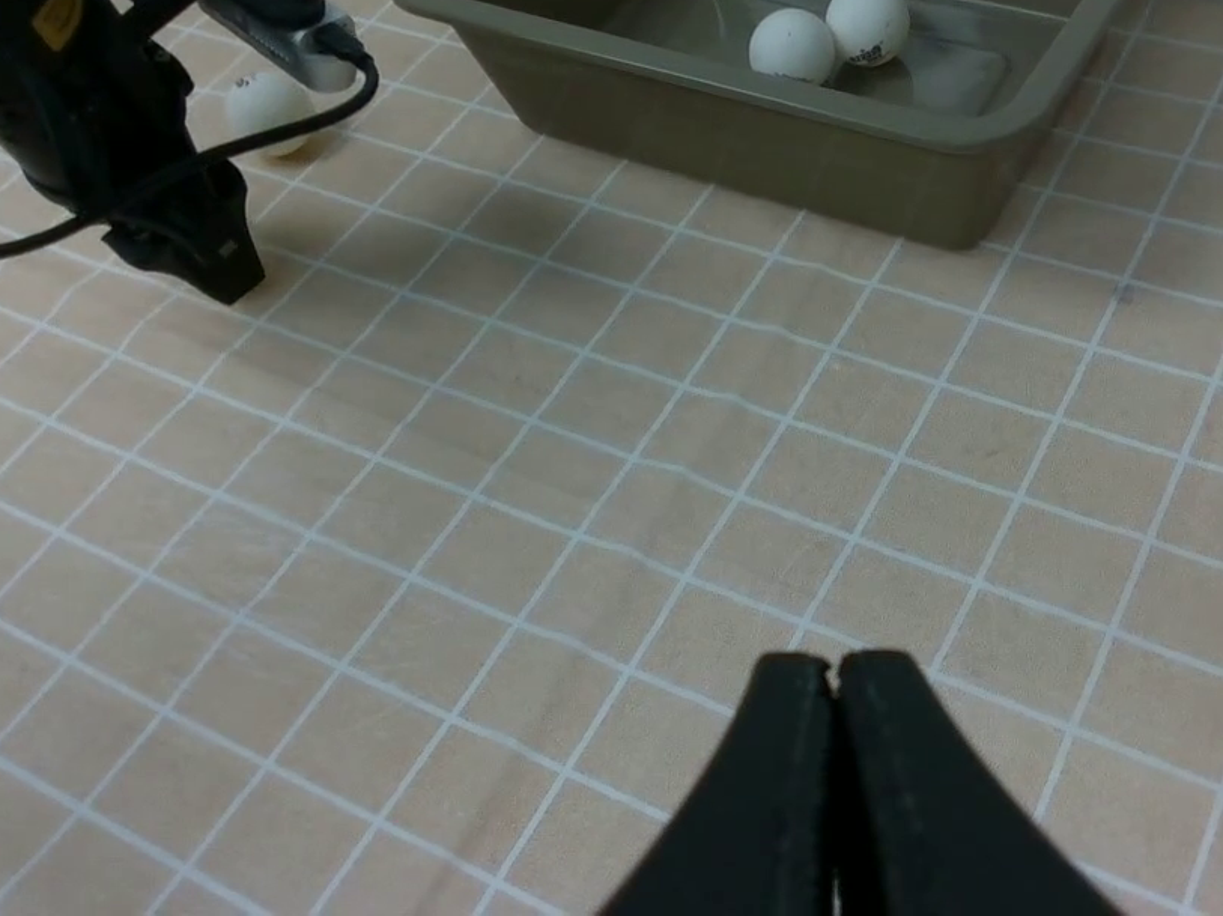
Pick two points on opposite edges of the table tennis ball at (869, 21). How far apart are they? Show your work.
True size ≈ 3.7 cm
Endpoints: (834, 36), (906, 7)
Size in the image = √((906 - 834)² + (36 - 7)²) = 78 px
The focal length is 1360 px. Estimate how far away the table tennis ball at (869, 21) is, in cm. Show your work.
Depth = focal length · true size / size in the image = 1360 · 3.7 / 78 = 64.5 cm
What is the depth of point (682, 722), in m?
0.453
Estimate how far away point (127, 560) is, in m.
0.521
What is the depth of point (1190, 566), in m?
0.470
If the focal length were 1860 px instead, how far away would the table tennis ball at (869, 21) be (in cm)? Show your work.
Depth = focal length · true size / size in the image = 1860 · 3.7 / 78 = 88.2 cm
